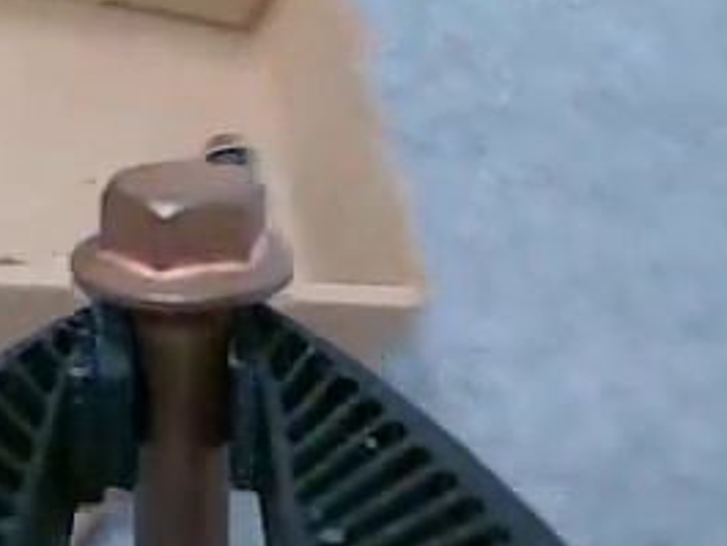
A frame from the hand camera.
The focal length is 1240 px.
How far back from the lens is the surface at column 53, row 4 (inches)? Answer in a sentence.
The z-distance from the camera to the surface at column 53, row 4 is 19.4 inches.
How far away does the bolt at column 182, row 237 sit from the point where this was shot (inches)? Answer in a sentence.
Measured from the camera, the bolt at column 182, row 237 is 5.0 inches away.
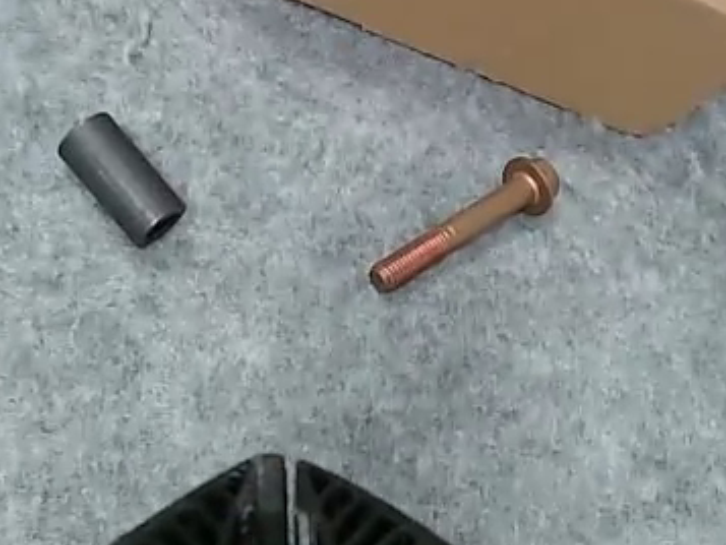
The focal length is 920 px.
How far back from the lens is the loose black sleeve at column 123, row 177 (inches)? Answer in a sentence.
The z-distance from the camera to the loose black sleeve at column 123, row 177 is 9.6 inches.
How far away does the loose copper bolt at column 466, row 228 sit from the point where this was shot (inches)? Answer in a sentence.
Measured from the camera, the loose copper bolt at column 466, row 228 is 10.9 inches away.
